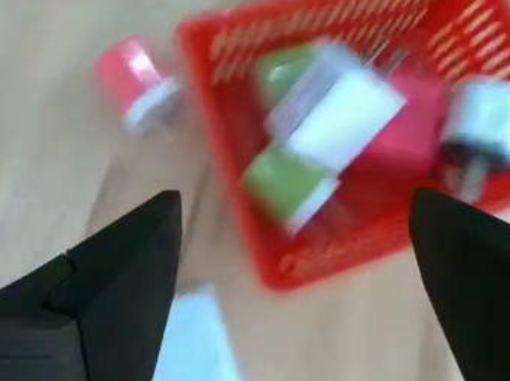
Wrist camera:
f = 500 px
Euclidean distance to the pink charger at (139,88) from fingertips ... 13 cm
